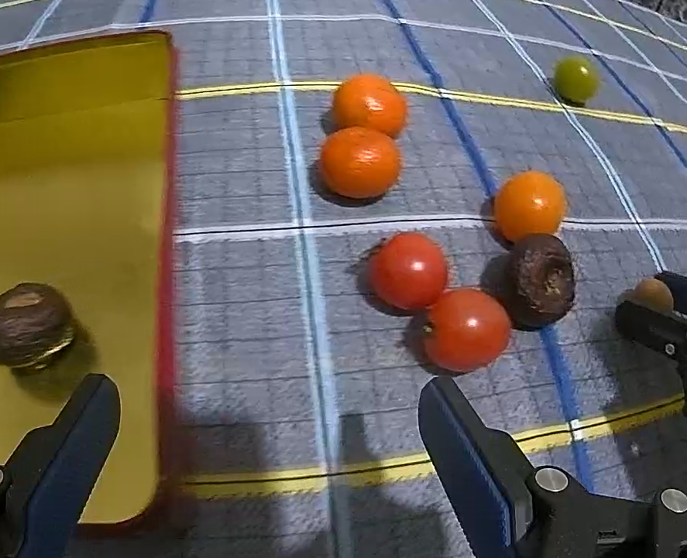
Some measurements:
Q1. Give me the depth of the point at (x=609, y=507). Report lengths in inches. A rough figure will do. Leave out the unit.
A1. 3

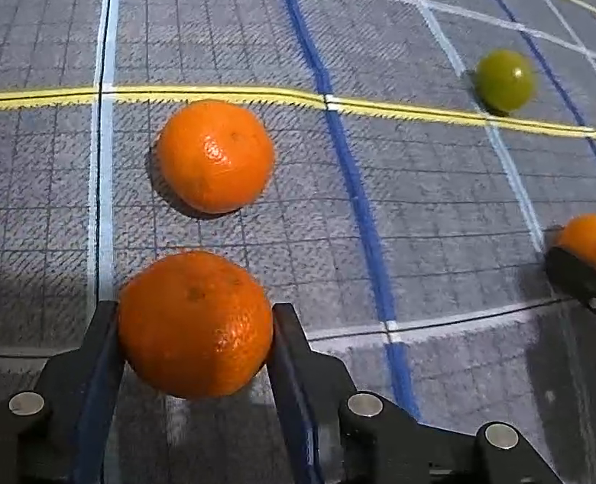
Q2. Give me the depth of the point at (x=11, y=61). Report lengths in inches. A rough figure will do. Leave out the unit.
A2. 7

